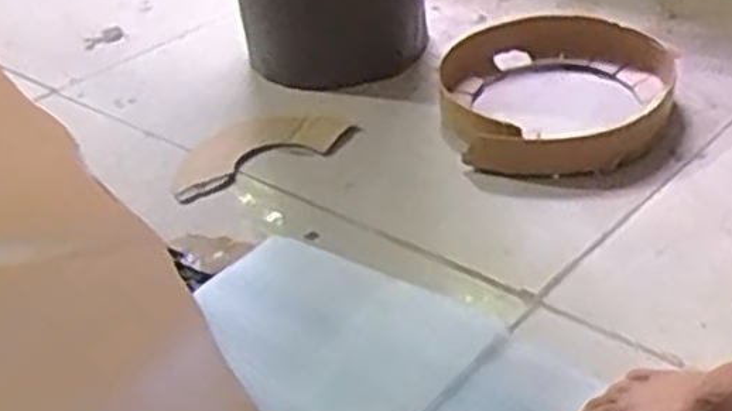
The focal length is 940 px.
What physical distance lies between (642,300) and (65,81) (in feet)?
2.98

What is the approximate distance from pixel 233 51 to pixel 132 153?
36.5cm

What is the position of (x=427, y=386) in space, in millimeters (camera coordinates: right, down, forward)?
(51, 150, 773)

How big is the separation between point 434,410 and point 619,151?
1.494ft

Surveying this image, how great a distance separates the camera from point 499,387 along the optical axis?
0.78 meters

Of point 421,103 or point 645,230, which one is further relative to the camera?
point 421,103

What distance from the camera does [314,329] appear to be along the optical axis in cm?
84.2

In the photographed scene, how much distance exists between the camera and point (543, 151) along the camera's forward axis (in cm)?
105.8

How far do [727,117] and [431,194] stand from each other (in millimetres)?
399

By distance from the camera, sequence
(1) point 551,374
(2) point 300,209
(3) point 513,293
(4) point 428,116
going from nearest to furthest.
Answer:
(1) point 551,374, (3) point 513,293, (2) point 300,209, (4) point 428,116

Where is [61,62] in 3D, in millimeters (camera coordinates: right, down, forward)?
(-444, -208, 1462)

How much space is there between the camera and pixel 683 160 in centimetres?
106.4

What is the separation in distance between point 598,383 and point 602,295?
131mm

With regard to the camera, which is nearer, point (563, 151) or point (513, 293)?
point (513, 293)

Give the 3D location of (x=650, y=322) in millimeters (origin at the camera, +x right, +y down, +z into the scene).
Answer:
(260, 107, 837)

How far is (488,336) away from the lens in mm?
818

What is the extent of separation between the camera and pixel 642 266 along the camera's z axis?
91.5 cm

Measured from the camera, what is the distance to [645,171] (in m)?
1.04

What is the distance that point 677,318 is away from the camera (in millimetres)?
837

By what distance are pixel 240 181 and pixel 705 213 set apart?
0.53 m

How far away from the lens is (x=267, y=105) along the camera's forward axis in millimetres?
1274

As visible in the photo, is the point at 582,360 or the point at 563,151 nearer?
the point at 582,360

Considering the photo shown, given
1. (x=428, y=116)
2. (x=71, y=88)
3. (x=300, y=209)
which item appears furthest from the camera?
(x=71, y=88)
